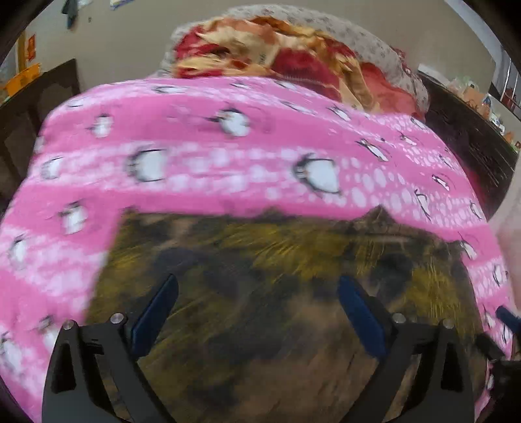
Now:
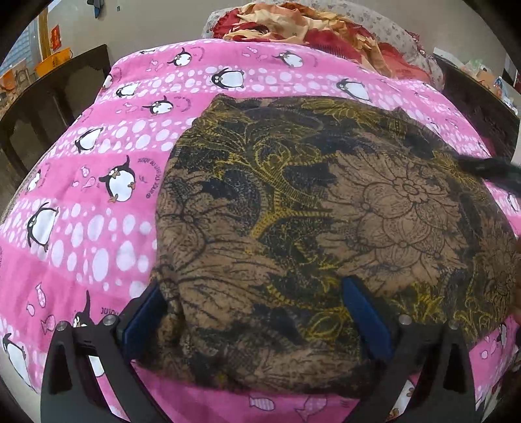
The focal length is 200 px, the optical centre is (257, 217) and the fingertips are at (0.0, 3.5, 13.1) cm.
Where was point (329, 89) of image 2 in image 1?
[279, 181]
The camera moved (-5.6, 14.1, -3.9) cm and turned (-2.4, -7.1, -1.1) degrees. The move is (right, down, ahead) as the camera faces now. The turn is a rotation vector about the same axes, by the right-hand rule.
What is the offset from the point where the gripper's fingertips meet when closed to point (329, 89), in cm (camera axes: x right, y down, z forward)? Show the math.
Same point in image 1: (279, 181)
Lens distortion: too large to triangulate
Estimated depth ≈ 23.2 cm
Right of the camera ≈ 10.4 cm
Down from the camera ≈ -18.6 cm
From the fingertips = (right, down, depth) − fingertips = (10.4, -18.6, 23.2) − (0.0, 3.5, 13.1) = (10.4, -22.1, 10.1) cm
Between the fingers? no
